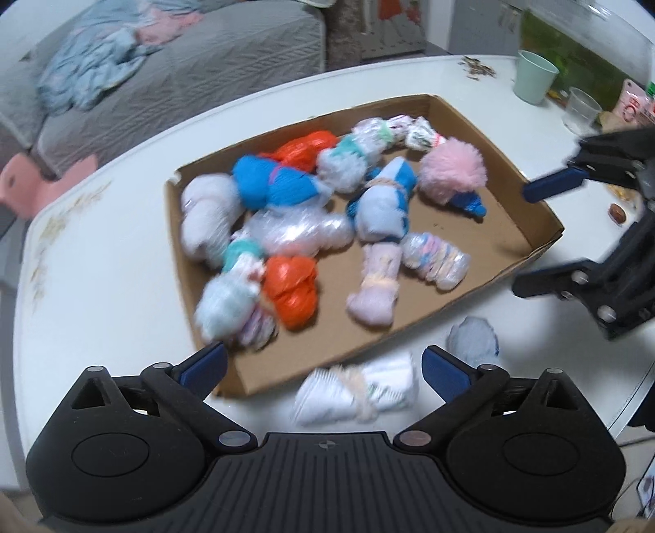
depth check: point (346, 81) beyond the white tabletop at (102, 287)?
=> yes
Is point (231, 205) nearer the camera than the pale green cup at (534, 76), or is it the reverse?
=> point (231, 205)
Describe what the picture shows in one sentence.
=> A black gripper with blue pads is in front of a white table holding a shallow cardboard box of colourful bundled items, with a sofa in the background.
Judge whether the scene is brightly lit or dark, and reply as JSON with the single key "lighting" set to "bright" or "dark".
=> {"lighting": "bright"}
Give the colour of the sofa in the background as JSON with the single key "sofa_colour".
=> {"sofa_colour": "grey"}
